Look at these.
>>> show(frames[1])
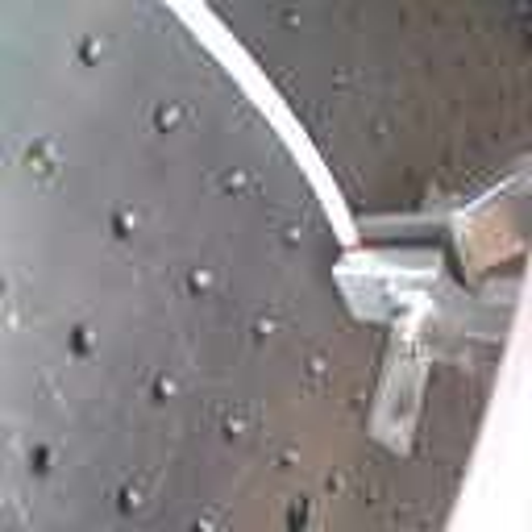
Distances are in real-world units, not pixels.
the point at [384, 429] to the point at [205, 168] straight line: 10.4 centimeters
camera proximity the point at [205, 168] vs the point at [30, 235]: the point at [30, 235]
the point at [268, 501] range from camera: 13.6 centimeters
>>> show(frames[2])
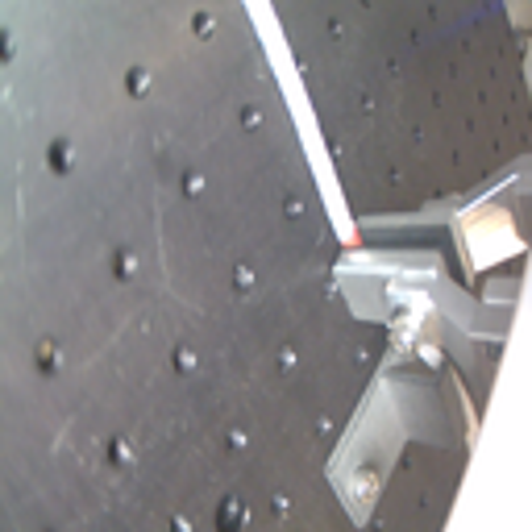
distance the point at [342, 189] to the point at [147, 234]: 7.2 centimeters
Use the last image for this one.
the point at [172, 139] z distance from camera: 11.1 centimeters
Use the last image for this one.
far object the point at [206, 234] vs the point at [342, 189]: the point at [342, 189]
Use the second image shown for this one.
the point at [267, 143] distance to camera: 13.0 centimeters
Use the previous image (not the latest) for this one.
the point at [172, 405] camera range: 11.7 centimeters
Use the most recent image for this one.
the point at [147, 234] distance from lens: 10.7 centimeters
